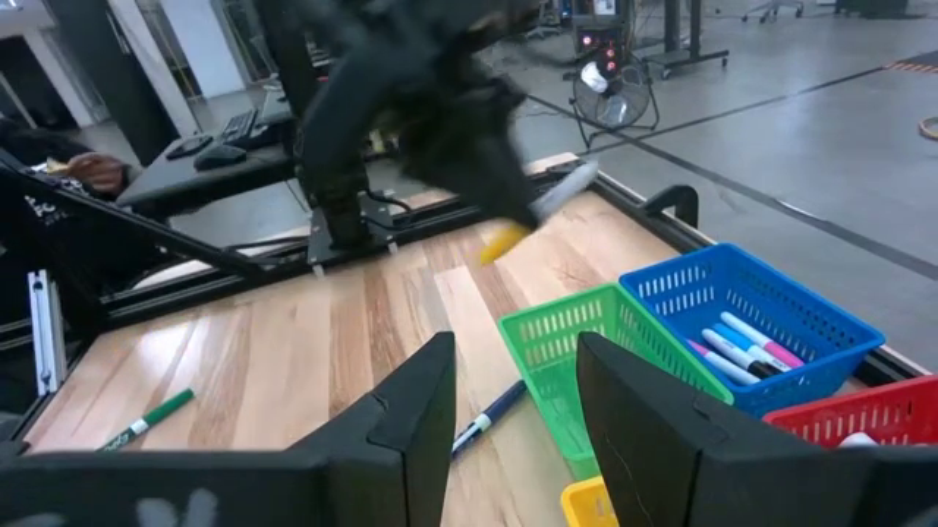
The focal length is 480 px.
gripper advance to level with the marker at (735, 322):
0.27 meters
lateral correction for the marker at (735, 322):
Right
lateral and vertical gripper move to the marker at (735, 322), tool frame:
Right: 0.22 meters, then down: 0.13 meters
